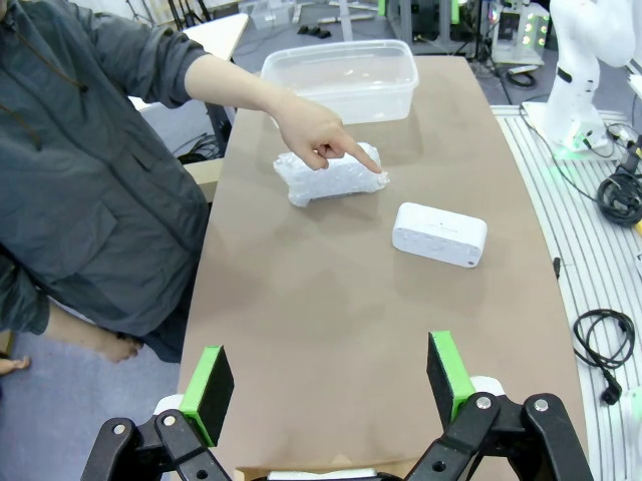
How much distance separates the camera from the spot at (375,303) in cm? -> 53.1 cm
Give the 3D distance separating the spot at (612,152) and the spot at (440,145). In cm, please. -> 56.5 cm
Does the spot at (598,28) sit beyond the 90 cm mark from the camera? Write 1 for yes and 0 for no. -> 0
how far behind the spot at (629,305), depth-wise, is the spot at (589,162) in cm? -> 20.3 cm
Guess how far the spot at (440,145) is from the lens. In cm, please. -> 68.2 cm
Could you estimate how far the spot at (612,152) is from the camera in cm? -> 75.4 cm
